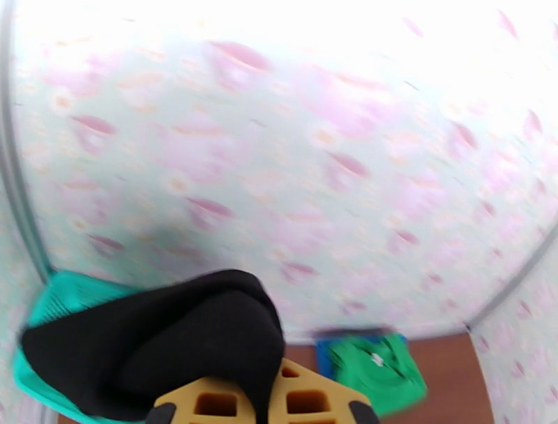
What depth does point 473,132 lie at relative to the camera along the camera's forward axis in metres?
0.330

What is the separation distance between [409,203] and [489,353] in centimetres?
72.7

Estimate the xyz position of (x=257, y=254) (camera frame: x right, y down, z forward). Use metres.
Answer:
(-0.016, 0.055, 0.451)

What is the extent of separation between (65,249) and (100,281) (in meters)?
0.091

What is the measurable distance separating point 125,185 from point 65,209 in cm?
12.4

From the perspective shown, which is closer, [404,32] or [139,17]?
[139,17]

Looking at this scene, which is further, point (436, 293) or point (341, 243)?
point (436, 293)

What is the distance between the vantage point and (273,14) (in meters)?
0.235

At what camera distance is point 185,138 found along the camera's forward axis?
0.319 meters

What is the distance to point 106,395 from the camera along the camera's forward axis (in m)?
0.085

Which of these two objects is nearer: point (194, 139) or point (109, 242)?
point (194, 139)

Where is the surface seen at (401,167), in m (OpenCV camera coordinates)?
(0.183, -0.070, 0.367)

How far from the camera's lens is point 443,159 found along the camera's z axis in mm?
360

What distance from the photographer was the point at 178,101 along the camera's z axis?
288 millimetres

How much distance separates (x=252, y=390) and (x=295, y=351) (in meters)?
0.575

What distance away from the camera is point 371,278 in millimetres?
521

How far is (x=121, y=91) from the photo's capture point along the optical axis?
0.270 meters

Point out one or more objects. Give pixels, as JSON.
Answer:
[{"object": "black cloth", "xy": [175, 335]}]
